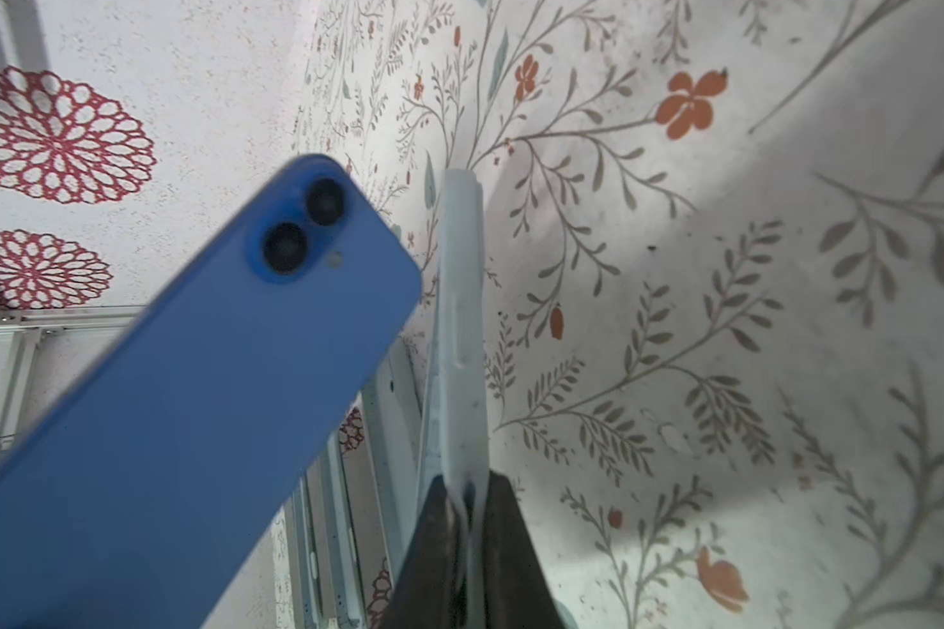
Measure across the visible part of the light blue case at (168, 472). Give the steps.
Real span ~ 6.9 cm
Endpoints: (77, 383), (250, 551)
Span in pixels = sqrt((250 - 77)**2 + (551 - 383)**2) = 241 px
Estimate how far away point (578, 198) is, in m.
0.151
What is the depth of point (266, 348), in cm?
12.8
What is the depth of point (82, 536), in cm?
10.3
